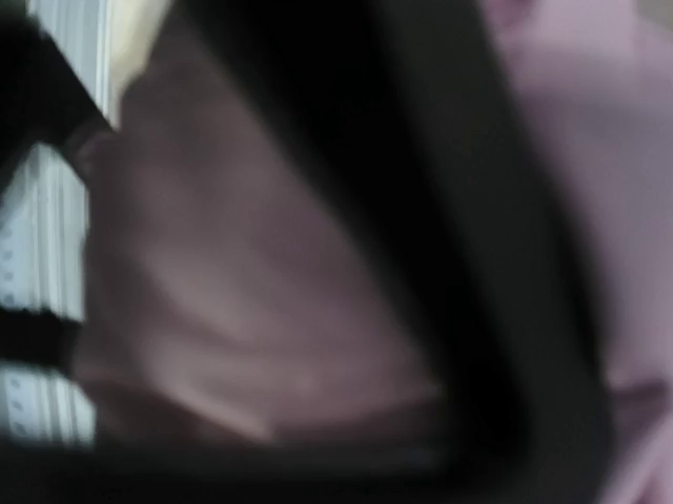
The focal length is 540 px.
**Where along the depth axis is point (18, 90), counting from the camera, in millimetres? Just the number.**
95

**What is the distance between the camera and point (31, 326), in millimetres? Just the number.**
95

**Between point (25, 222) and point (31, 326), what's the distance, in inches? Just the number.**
6.4

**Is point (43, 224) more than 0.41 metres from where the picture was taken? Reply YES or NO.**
NO

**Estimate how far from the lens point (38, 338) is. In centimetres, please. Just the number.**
9.6

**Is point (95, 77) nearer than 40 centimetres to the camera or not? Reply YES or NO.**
YES

